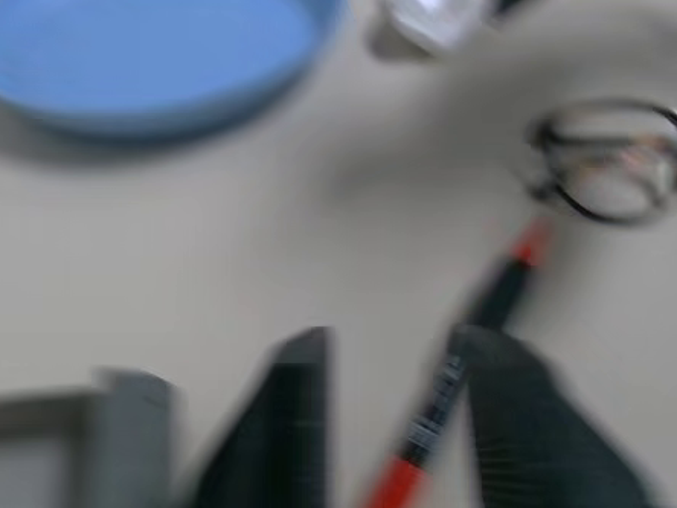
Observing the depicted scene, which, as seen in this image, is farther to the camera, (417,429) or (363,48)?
(363,48)

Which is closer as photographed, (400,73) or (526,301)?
(526,301)

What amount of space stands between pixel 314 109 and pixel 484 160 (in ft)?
0.27

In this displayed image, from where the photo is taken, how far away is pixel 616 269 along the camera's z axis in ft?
0.68

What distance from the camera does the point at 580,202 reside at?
231 millimetres

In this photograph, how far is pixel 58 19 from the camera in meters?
0.34

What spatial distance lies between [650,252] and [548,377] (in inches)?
6.11

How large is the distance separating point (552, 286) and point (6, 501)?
0.18 meters

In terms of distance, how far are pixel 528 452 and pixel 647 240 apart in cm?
17.5

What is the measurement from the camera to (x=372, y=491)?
0.16m

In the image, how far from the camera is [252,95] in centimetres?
26.7

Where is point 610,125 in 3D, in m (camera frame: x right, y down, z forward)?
(0.116, -0.055, 0.260)

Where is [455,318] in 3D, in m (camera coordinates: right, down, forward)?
(0.039, 0.021, 0.200)

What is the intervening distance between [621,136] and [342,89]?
0.12 metres

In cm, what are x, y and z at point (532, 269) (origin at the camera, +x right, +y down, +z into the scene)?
(6.7, 0.5, 20.8)

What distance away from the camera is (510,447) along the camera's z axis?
0.232 ft

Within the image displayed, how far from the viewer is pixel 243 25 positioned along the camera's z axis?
327mm

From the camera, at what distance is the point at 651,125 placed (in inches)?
10.14

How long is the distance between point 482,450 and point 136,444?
107mm

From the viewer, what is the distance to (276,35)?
318 mm
